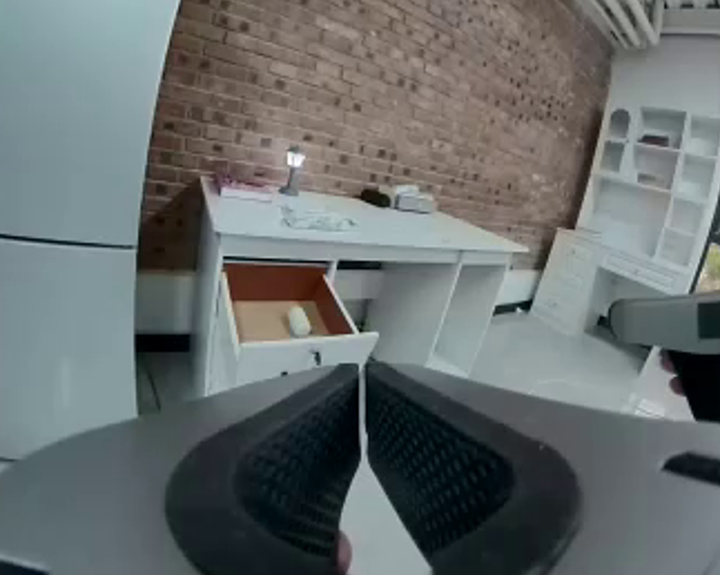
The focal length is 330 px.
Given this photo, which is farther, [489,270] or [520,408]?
[489,270]

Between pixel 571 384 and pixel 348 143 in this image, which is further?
pixel 571 384

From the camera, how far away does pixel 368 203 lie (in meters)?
1.42

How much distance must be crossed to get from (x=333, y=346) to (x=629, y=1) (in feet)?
9.88

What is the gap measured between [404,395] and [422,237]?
3.352 ft

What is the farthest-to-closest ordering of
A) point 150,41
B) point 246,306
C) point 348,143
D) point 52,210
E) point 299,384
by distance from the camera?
point 348,143 > point 246,306 > point 52,210 > point 150,41 > point 299,384

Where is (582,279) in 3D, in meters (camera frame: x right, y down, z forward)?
(1.719, 0.004, 2.370)

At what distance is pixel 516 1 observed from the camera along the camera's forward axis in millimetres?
1455

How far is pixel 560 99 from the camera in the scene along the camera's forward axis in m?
2.04

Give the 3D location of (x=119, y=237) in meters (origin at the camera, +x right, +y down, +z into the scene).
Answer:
(-0.470, -0.078, 0.574)

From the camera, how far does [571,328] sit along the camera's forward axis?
2.48 meters

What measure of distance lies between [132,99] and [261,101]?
738 mm

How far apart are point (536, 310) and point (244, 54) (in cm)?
280.8

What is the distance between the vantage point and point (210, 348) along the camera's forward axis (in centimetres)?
88.2

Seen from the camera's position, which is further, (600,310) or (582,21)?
(600,310)

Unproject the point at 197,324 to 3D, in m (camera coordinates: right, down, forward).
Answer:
(-0.548, 0.140, 1.103)

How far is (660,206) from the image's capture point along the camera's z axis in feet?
7.19

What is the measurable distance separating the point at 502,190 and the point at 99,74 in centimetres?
219.0

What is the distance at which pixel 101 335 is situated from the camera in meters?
0.65

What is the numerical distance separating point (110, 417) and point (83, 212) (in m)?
0.54

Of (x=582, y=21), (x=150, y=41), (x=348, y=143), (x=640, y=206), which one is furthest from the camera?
(x=640, y=206)

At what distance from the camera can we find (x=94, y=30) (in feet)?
1.22

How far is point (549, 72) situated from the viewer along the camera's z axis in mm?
1857
